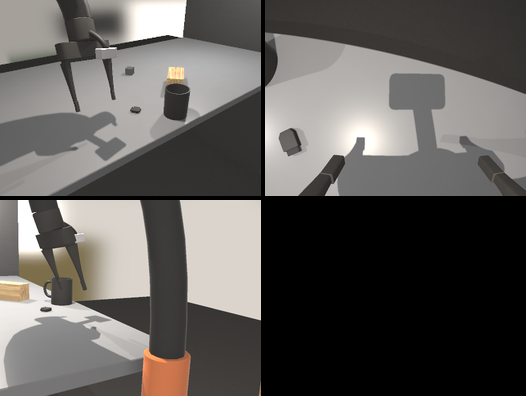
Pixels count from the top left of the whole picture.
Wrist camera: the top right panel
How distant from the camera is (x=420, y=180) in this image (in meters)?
0.21

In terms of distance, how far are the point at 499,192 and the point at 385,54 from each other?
11.15 inches

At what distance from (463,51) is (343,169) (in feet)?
4.35

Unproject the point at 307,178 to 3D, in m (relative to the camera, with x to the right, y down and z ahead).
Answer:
(-0.121, 0.110, 0.196)

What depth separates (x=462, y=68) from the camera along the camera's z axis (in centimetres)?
125.4

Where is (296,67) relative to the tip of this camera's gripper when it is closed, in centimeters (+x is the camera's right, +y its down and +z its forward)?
(-15.7, -9.4, 9.4)

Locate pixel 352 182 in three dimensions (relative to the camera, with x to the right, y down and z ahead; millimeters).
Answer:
(-57, 110, 201)

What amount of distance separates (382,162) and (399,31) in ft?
3.94

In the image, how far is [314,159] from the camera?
0.660 feet

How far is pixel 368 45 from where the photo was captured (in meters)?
1.22

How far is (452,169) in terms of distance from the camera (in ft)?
0.71

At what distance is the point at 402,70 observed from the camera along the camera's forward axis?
23.1 centimetres

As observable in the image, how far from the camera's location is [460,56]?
1.27 m

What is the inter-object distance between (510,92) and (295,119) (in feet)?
1.09

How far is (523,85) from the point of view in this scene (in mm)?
1297

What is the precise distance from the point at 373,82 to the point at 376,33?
1.12 metres

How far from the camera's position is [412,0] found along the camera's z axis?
1.32 meters

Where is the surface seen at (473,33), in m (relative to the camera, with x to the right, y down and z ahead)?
(0.678, -0.567, 1.322)
